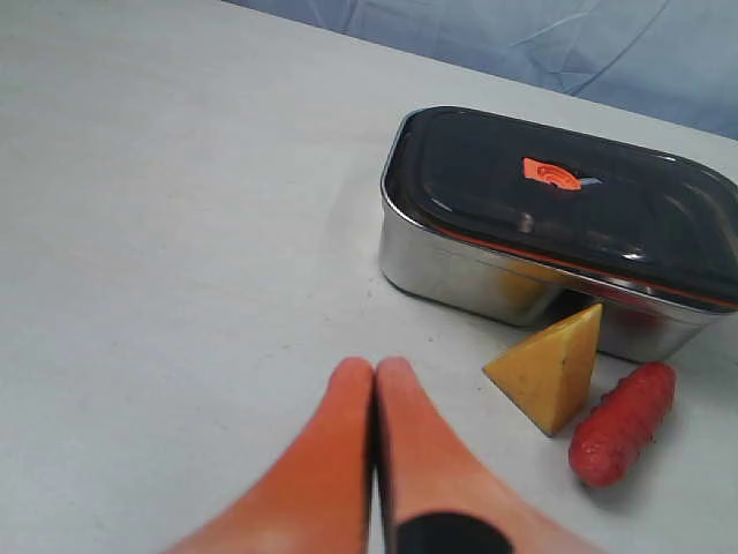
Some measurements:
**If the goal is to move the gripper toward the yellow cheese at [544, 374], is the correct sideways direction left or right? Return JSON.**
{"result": "right"}

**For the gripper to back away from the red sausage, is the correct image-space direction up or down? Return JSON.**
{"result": "up"}

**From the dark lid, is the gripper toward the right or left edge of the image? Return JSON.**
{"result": "left"}

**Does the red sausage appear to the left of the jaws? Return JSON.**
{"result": false}

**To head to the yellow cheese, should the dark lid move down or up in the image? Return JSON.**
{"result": "down"}

